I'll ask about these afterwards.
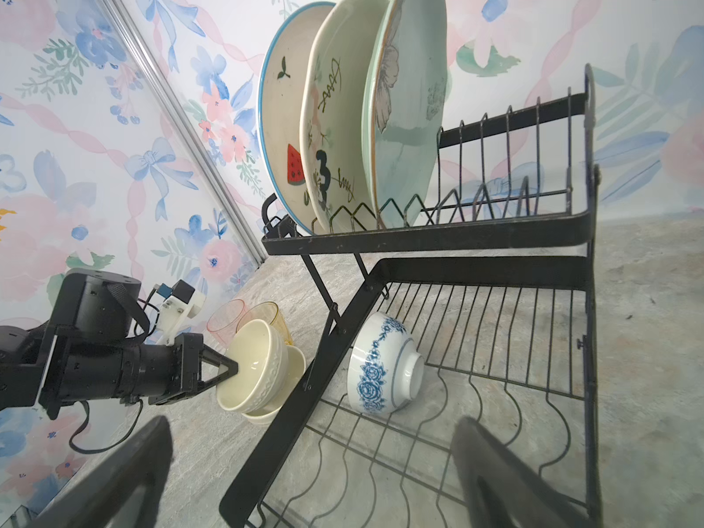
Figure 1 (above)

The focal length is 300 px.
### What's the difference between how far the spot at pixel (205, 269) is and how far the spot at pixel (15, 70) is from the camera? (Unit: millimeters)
335 mm, approximately.

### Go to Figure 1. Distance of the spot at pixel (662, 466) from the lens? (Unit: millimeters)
About 281 mm.

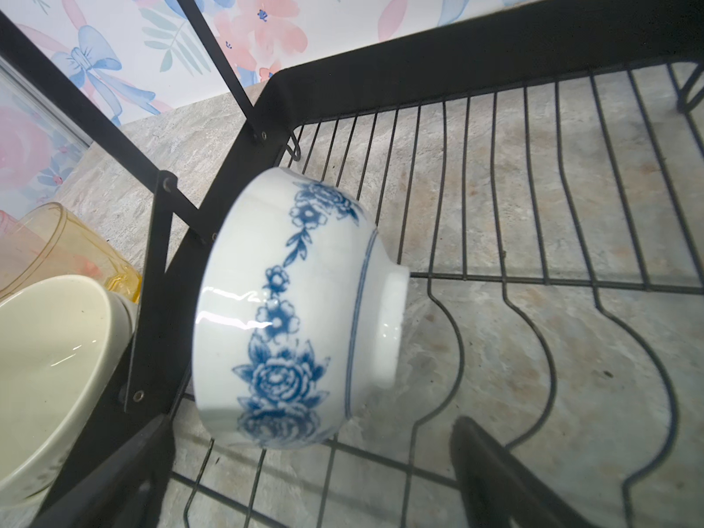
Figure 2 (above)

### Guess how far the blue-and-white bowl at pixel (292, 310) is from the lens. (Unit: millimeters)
The blue-and-white bowl at pixel (292, 310) sits about 83 mm away.

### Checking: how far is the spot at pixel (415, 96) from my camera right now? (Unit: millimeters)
I'd estimate 241 mm.

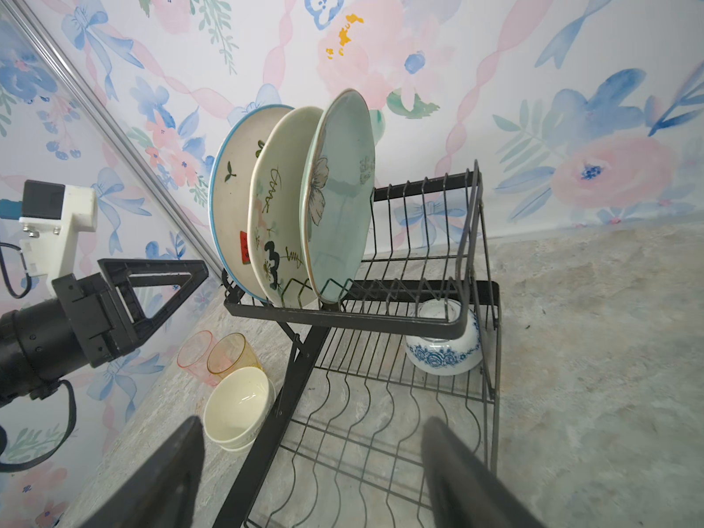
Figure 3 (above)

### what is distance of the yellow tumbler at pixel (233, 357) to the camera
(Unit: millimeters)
Approximately 531 mm.

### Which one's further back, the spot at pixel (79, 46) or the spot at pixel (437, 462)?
Looks like the spot at pixel (79, 46).

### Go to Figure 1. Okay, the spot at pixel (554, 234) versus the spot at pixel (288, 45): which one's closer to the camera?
Should be the spot at pixel (554, 234).

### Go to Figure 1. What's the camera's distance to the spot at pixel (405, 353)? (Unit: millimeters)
Somewhere near 334 mm.

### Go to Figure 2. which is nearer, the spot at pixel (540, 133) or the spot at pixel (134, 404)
The spot at pixel (134, 404) is in front.

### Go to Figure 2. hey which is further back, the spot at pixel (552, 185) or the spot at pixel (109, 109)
The spot at pixel (109, 109) sits farther back.

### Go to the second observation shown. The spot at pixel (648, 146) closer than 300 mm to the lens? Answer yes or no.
yes

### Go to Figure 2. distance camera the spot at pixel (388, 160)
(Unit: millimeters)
255 mm from the camera.

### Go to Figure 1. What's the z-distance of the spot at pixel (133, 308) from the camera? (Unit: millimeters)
Looks like 287 mm.

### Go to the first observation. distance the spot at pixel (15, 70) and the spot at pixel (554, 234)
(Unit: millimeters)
Straight line: 865 mm.

